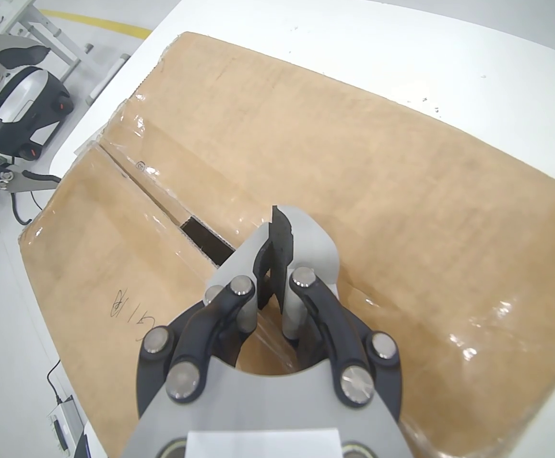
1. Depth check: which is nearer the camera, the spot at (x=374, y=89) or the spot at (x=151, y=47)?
spot at (x=374, y=89)
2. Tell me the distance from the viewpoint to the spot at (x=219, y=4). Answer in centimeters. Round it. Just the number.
46
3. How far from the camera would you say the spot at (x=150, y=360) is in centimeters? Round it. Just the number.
6
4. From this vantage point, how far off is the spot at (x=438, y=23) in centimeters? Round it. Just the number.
29
